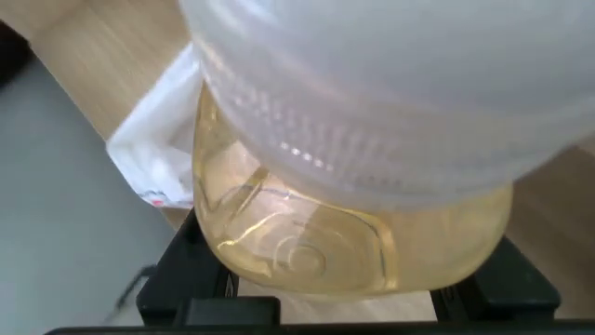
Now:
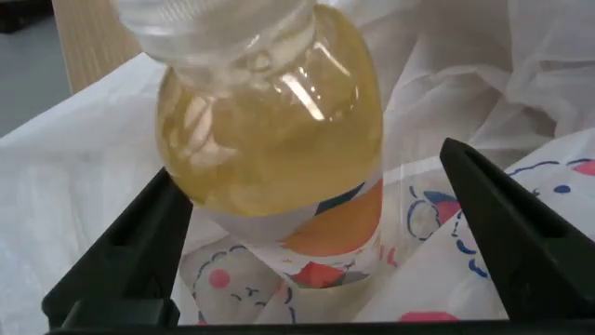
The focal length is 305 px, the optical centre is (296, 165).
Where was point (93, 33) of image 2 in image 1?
[98, 102]
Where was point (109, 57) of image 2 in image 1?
[113, 112]
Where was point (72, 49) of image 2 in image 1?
[92, 114]
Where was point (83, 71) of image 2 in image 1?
[103, 123]
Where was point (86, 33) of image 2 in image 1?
[95, 103]
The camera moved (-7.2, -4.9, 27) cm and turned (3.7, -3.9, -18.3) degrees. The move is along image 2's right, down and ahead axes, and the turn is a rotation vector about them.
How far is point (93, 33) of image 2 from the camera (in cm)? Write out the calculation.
Same point in image 1: (98, 102)
Lens distortion: small
Without the rotation = (98, 102) rotated by (-3.7, 3.9, 18.3) degrees = (154, 72)
Shift in x = 154 - 93 = 61 px
Pixels from centre = 154 - 296 = -142 px
Depth = (focal length * move right - pixels from centre * move ahead) / shift = (305 * (-7.2) - (-142) * 27) / 61 = (-2196 - (-3834)) / 61 = 1638 / 61 = 26.9 cm
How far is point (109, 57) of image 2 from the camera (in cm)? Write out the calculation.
Same point in image 1: (113, 112)
Lens distortion: small
Without the rotation = (113, 112) rotated by (-3.7, 3.9, 18.3) degrees = (163, 85)
Shift in x = 163 - 109 = 54 px
Pixels from centre = 163 - 296 = -133 px
Depth = (focal length * move right - pixels from centre * move ahead) / shift = (305 * (-7.2) - (-133) * 27) / 54 = (-2196 - (-3591)) / 54 = 1395 / 54 = 25.8 cm
